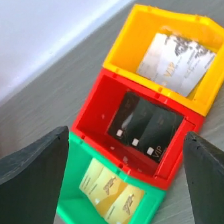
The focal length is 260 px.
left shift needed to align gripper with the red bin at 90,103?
yep
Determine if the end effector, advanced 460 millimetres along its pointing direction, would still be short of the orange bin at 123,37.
nope
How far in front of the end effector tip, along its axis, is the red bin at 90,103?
20.0 centimetres or so.
